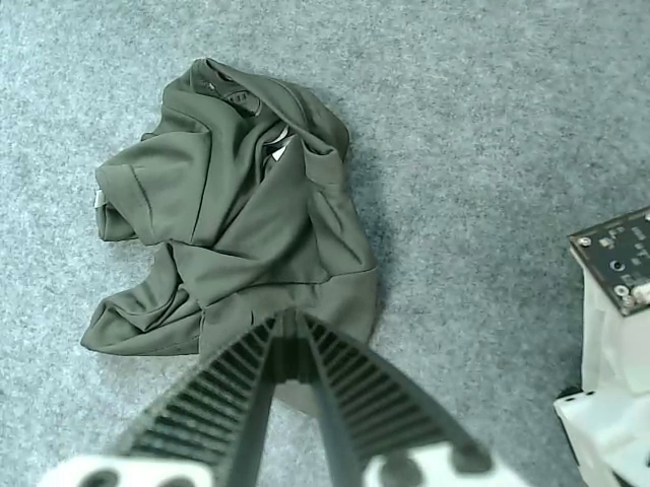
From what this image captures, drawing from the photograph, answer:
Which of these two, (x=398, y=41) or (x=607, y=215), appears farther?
(x=398, y=41)

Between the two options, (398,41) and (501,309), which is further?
(398,41)

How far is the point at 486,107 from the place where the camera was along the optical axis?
0.31m

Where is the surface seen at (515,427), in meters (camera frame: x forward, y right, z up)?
(0.280, 0.117, -0.111)

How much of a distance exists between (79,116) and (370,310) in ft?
0.89

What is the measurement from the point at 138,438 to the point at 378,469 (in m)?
0.04

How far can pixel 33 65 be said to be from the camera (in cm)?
37.0

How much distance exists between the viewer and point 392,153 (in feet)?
1.04

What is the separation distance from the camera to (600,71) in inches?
12.14

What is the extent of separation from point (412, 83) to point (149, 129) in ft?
0.65

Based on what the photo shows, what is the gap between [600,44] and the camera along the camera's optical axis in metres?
0.31

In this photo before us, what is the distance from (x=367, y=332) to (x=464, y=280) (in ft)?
0.24

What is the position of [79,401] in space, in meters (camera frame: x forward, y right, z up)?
(0.321, -0.169, -0.109)

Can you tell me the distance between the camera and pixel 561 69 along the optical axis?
31.2 cm

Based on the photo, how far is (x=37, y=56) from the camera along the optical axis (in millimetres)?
371

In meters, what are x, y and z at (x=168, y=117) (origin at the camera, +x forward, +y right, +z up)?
(0.338, -0.114, 0.094)

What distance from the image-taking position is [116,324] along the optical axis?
310 millimetres

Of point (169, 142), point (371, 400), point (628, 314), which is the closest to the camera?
point (371, 400)

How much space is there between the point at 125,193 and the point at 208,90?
9.2 centimetres

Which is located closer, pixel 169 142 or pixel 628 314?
pixel 628 314

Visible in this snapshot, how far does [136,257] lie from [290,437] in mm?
167

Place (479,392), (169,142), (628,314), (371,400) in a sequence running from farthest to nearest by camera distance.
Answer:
(169,142), (479,392), (628,314), (371,400)

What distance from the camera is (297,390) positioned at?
29.0 centimetres
